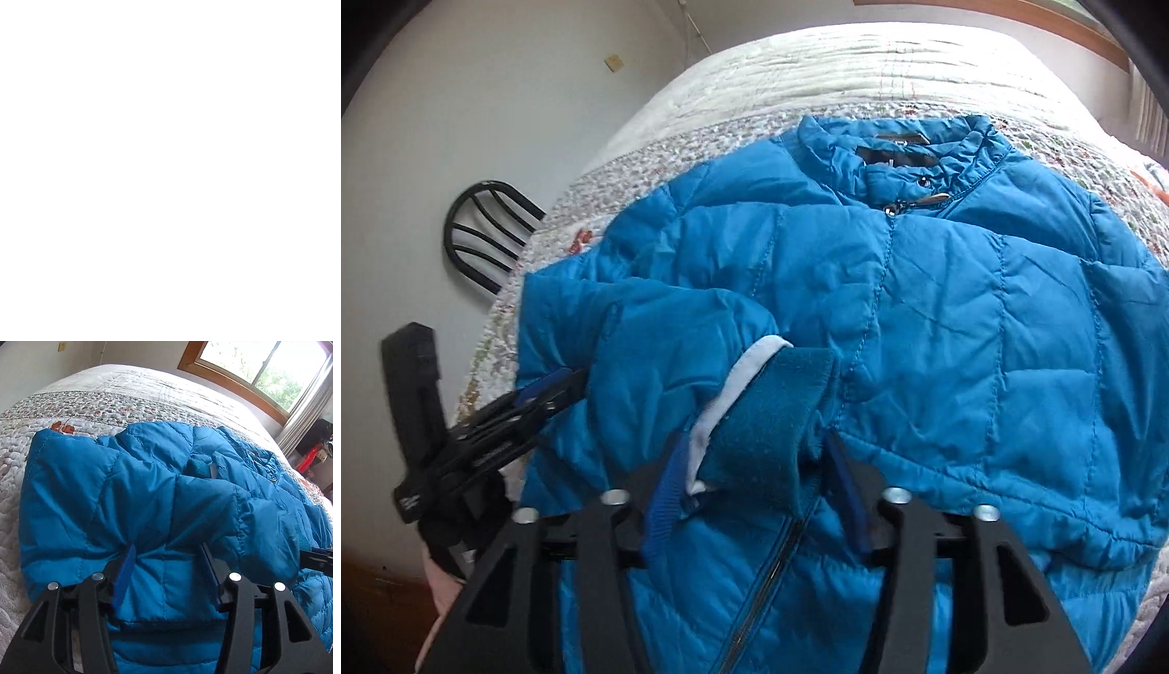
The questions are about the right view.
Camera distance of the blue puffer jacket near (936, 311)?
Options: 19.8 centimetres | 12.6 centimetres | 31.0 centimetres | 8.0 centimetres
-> 12.6 centimetres
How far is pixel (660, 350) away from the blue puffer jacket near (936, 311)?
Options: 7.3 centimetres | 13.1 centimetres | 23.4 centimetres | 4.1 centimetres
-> 13.1 centimetres
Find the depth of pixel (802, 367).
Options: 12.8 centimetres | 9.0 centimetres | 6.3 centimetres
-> 12.8 centimetres
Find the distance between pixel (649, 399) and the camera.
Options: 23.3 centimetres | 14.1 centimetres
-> 14.1 centimetres
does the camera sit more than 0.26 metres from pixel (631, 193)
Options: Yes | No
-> Yes
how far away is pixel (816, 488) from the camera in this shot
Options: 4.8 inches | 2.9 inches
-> 4.8 inches
